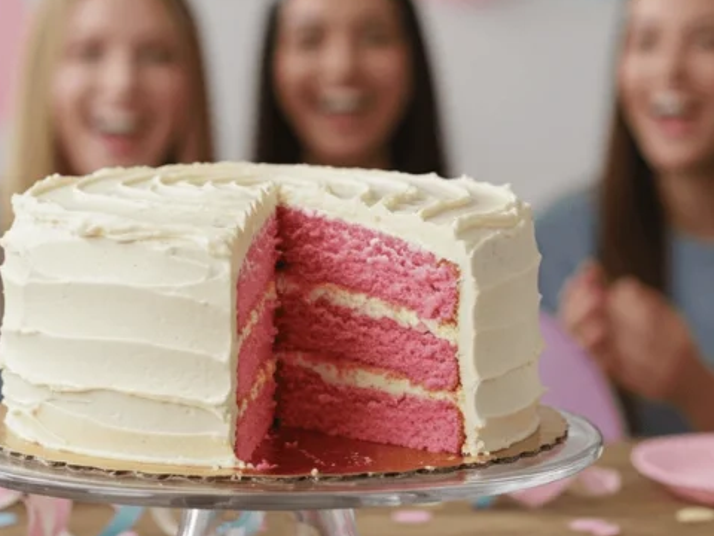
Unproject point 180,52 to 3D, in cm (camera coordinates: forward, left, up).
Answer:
(418, 41, 50)

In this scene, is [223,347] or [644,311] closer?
[223,347]

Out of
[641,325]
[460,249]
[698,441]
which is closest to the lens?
[460,249]

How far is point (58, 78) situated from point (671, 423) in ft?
5.63

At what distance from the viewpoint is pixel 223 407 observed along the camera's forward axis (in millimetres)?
1732

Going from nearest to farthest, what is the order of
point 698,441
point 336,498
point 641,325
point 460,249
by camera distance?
point 336,498 → point 460,249 → point 698,441 → point 641,325

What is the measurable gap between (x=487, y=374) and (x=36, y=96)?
2542 millimetres

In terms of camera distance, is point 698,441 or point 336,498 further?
point 698,441

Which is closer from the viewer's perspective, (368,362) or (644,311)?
(368,362)

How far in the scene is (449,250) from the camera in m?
1.83

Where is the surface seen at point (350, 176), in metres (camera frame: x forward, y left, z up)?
(2.09, 0.01, 0.11)

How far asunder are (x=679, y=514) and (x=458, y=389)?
412 mm

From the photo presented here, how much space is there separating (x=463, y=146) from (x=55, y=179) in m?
3.06

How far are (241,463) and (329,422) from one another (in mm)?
269

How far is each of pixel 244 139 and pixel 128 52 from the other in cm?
96

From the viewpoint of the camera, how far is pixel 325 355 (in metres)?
1.99

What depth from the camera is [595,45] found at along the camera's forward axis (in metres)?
4.90

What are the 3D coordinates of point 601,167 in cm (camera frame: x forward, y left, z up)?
(447, -62, 26)

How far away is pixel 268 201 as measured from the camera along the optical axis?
1.94 metres

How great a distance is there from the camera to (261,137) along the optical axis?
4.28m

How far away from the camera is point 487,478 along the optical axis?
5.25 feet

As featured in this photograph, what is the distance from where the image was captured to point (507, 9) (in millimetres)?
4924

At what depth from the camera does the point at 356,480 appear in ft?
5.25
